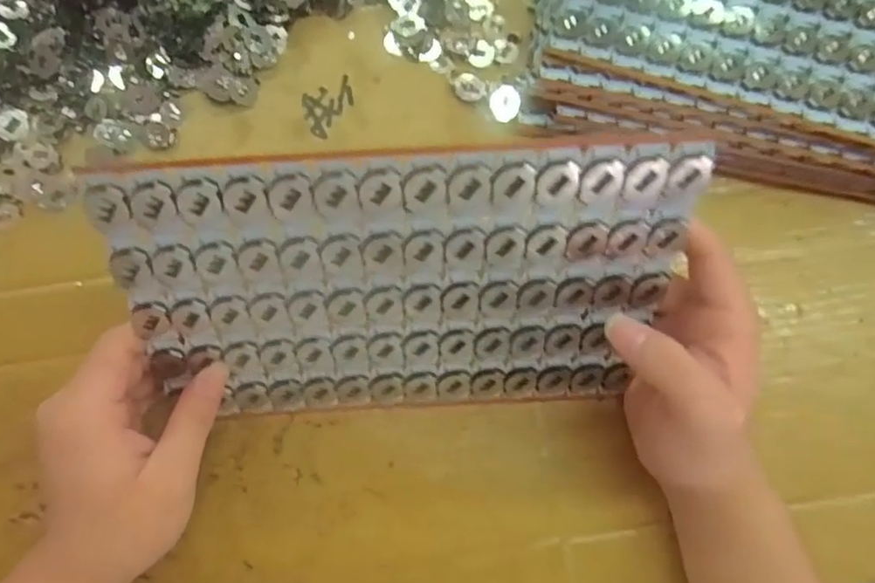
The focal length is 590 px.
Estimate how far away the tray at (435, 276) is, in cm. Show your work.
Endpoints: (85, 202), (716, 167)
Real size ~ 29.8 cm
Size in the image = sqrt((716 - 85)**2 + (202 - 167)**2) = 632 px
Distance = focal length * real size / size in the image = 590 * 29.8 / 632 = 27.8 cm
